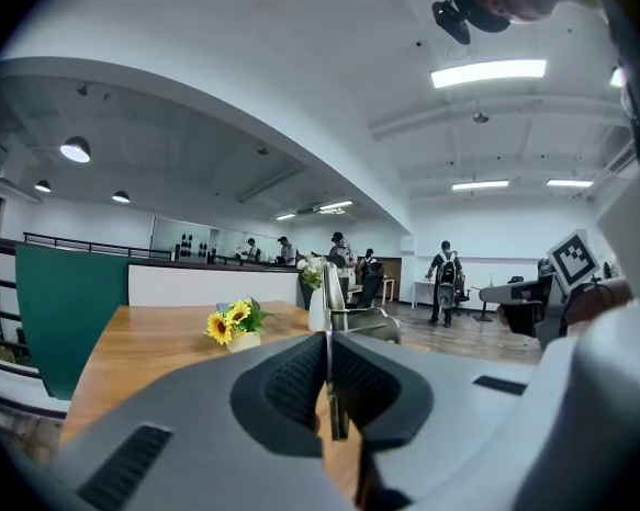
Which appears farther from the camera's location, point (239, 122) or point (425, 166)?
point (425, 166)

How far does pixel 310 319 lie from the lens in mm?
715

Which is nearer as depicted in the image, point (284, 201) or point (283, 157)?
point (283, 157)

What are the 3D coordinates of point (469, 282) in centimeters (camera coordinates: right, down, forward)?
(390.0, 74.0, 343.3)

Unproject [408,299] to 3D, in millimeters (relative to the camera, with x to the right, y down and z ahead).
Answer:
(2572, 1309, 4389)

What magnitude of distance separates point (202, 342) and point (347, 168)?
2.165 m

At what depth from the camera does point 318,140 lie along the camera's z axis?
154.3 cm

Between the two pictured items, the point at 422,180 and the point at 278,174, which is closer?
the point at 422,180

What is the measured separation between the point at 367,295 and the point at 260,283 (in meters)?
1.428

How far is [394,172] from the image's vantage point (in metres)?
3.304

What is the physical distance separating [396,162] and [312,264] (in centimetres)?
376.2

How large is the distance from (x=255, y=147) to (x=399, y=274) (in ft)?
16.950

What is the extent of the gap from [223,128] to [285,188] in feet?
8.595

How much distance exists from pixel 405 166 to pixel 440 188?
51.83 inches

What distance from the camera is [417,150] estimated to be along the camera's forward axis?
2.721m

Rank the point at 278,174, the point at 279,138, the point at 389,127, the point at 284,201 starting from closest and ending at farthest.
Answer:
the point at 279,138
the point at 389,127
the point at 278,174
the point at 284,201

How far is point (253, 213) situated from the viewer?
18.081 feet

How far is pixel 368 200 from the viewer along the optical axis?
8.177 ft

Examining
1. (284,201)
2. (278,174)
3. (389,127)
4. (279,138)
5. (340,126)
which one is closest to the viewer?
(279,138)

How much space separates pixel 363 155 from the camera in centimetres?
226.7

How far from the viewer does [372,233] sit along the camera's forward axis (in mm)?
5255

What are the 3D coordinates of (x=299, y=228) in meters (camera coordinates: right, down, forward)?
(-0.826, -1.063, 6.437)

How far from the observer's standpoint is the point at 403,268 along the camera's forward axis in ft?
14.884
